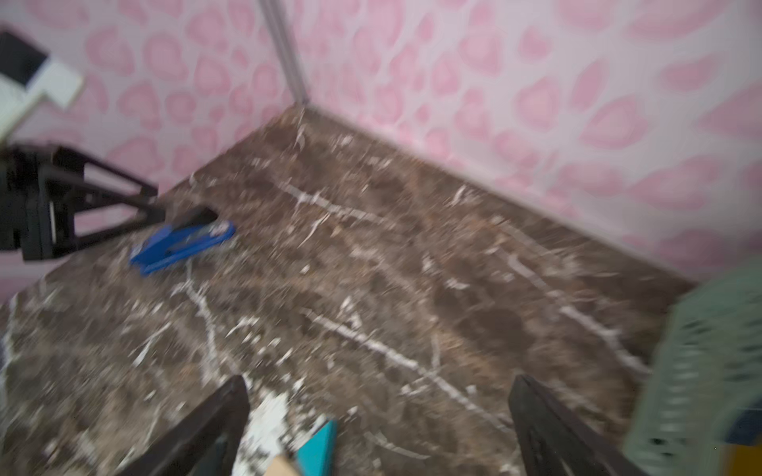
Q: Tell me how far the end effector's fingertips are from the blue triangle.
A) 15 centimetres B) 7 centimetres C) 22 centimetres D) 11 centimetres
A: C)
